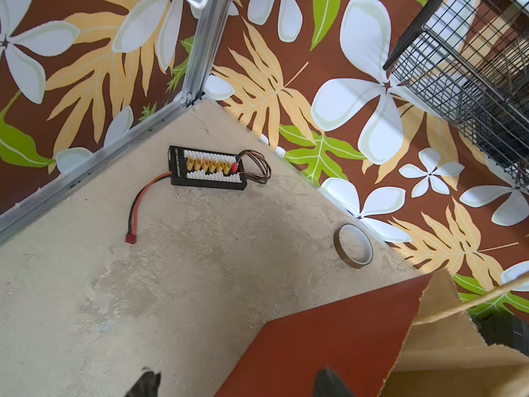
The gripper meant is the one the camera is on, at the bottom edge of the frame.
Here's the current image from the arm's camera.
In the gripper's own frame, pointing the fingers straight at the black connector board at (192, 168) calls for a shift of 3.4 inches to the left and 1.4 inches down.
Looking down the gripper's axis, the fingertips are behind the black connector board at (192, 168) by 16.2 inches.
